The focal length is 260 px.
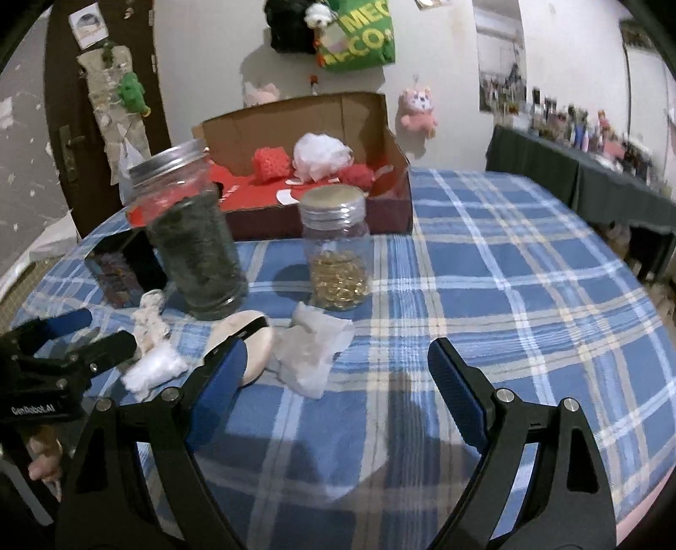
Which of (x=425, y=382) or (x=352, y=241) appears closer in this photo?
(x=425, y=382)

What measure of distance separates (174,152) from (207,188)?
0.035m

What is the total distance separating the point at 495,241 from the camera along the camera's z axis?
23.2 cm

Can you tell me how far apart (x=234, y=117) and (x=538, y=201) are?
543 millimetres

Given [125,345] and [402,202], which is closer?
[125,345]

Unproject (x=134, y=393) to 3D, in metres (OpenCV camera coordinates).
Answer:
(-0.133, 0.081, 0.118)

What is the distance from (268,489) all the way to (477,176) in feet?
1.618

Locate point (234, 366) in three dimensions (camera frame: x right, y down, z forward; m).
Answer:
(-0.042, 0.040, 0.097)

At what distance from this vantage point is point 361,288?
182 mm

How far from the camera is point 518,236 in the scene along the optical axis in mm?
233

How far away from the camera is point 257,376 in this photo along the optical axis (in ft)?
0.458

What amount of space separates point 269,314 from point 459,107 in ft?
4.403

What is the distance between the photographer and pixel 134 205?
0.277 metres

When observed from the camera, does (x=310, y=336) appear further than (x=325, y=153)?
No

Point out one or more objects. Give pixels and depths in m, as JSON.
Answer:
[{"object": "crumpled white tissue", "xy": [313, 356], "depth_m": 0.133}, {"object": "round beige powder puff", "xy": [254, 343], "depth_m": 0.144}, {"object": "blue plaid tablecloth", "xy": [486, 262], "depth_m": 0.207}]

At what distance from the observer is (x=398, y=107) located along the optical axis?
1.061m

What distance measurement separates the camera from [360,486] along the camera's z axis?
0.289ft

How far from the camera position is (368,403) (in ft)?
0.409
